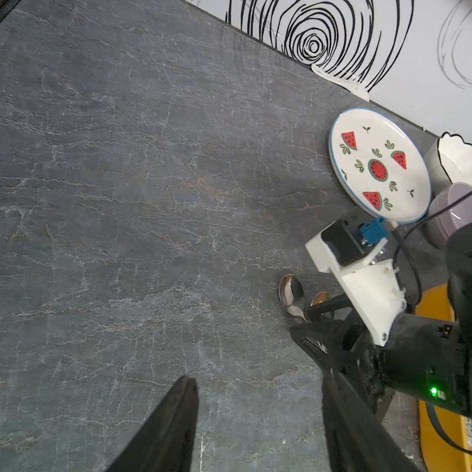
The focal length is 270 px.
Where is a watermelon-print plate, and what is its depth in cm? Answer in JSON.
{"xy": [376, 158], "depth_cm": 46.2}
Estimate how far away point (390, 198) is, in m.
0.44
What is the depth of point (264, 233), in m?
0.34
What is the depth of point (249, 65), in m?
0.44
